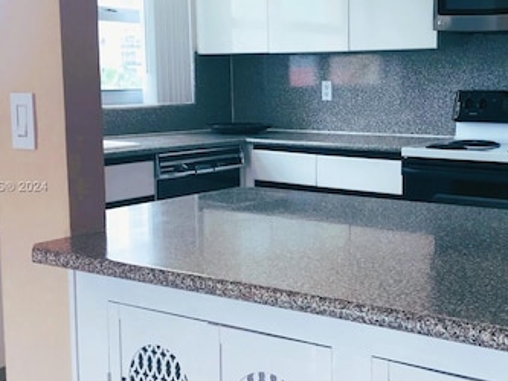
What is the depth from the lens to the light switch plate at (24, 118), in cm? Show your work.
Edges: (22, 92), (23, 149)
Physical size across the view ≈ 12.8 cm
Size in the image = √((23 − 22)² + (149 − 92)²) = 57 px
Focal length ≈ 770 px
Depth = focal length × physical size ÷ size in the image = 770 × 12.8 ÷ 57 = 172.9 cm
